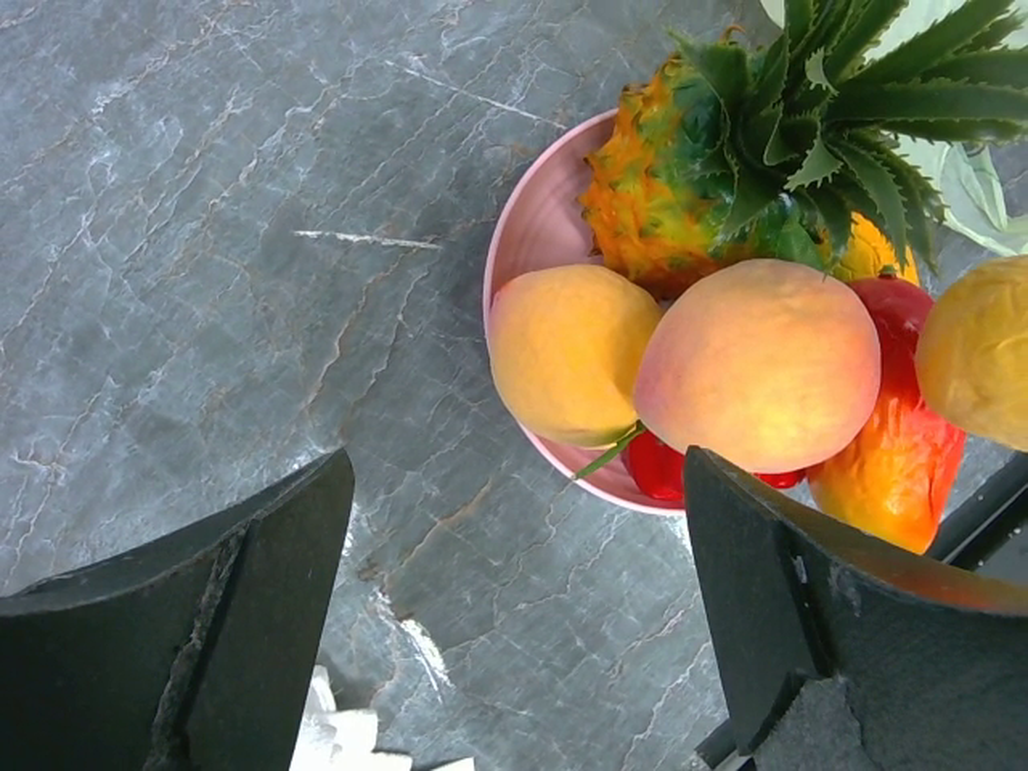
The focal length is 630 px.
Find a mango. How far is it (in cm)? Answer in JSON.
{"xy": [572, 328], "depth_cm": 23.6}
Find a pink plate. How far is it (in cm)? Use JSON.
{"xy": [540, 233], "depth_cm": 30.8}
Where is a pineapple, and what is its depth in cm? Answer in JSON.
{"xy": [747, 153], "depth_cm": 20.3}
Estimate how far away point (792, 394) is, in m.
0.184
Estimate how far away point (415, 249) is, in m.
0.301
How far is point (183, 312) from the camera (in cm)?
27.9
